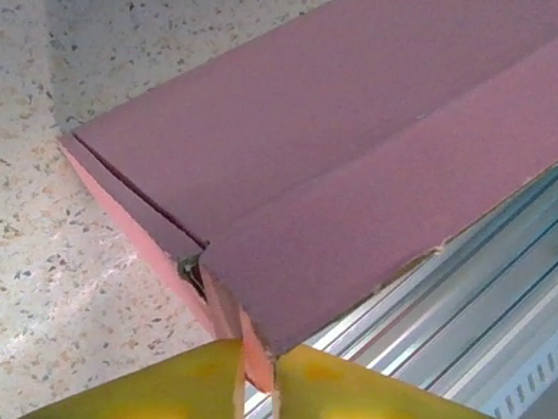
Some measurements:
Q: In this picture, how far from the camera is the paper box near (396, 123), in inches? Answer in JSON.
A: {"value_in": 4.5}
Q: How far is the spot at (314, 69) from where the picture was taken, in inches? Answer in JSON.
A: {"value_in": 6.4}
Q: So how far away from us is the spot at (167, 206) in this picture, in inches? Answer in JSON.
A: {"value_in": 4.6}
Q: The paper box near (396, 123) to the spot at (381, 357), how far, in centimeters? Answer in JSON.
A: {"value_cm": 22.9}
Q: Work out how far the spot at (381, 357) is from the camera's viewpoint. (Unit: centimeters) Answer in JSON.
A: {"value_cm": 31.9}
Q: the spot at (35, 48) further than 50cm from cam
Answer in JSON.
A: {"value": false}
